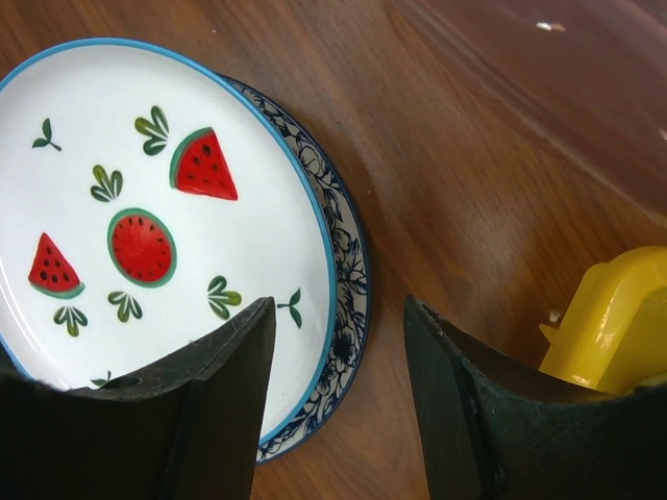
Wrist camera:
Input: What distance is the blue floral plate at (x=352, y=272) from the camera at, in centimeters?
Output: The blue floral plate at (x=352, y=272) sits 19.4 cm from the camera.
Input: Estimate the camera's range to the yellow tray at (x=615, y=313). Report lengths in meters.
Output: The yellow tray at (x=615, y=313) has a depth from the camera of 0.134 m.
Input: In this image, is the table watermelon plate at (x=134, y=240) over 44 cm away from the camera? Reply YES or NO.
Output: NO
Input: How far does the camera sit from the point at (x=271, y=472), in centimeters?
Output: The camera sees the point at (x=271, y=472) at a depth of 24.9 cm.
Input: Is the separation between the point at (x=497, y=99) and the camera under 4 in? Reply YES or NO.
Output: NO
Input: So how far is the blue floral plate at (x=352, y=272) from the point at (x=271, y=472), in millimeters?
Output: In the real scene, the blue floral plate at (x=352, y=272) and the point at (x=271, y=472) are separated by 144 mm, point to point.
